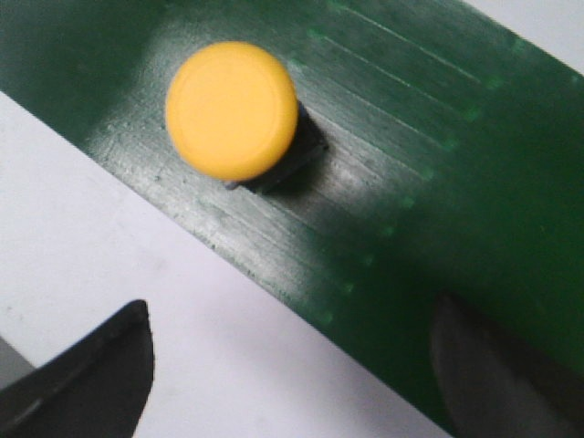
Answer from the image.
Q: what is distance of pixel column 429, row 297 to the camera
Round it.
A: approx. 19 centimetres
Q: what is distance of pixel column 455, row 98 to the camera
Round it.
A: approx. 19 centimetres
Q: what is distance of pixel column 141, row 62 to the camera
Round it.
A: approx. 21 centimetres
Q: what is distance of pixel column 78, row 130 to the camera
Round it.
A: approx. 21 centimetres
